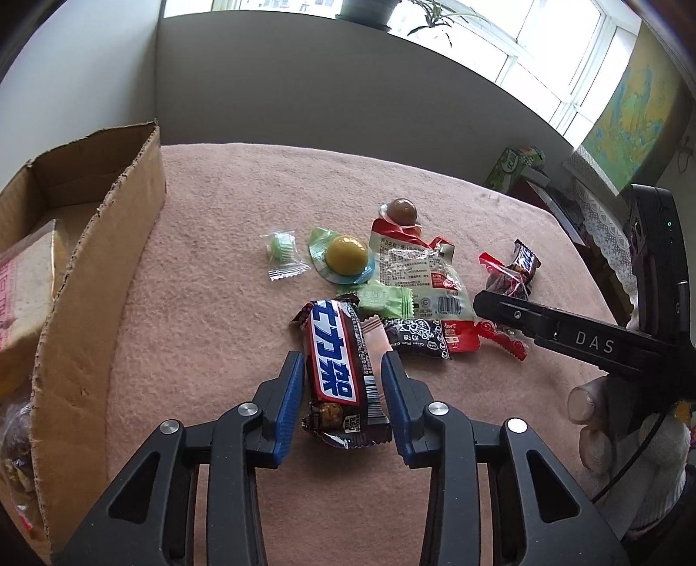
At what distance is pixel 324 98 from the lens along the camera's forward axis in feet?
1.803

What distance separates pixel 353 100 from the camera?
22.32 inches

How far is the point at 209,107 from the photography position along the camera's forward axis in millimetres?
493

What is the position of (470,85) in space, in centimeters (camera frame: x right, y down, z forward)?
(36.7, -58.9, 53.9)

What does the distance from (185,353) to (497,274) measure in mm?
224

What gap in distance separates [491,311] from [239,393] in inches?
6.23

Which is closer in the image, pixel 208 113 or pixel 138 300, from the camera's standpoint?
pixel 138 300

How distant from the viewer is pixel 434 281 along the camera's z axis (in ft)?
0.570

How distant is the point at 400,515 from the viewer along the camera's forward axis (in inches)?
3.68

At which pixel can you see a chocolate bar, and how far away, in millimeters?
(337, 366), 116 millimeters

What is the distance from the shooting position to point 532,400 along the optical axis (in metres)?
0.150

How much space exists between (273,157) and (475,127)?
757 mm

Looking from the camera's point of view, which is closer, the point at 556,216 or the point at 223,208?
the point at 223,208

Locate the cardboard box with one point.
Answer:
(100,279)

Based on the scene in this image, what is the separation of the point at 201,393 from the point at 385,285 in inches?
5.13

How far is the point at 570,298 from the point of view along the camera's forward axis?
25.4 centimetres

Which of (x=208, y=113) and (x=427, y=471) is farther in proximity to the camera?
(x=208, y=113)

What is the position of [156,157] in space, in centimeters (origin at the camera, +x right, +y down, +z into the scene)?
(-12.3, -8.7, 12.9)

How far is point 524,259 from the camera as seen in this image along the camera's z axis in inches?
8.82
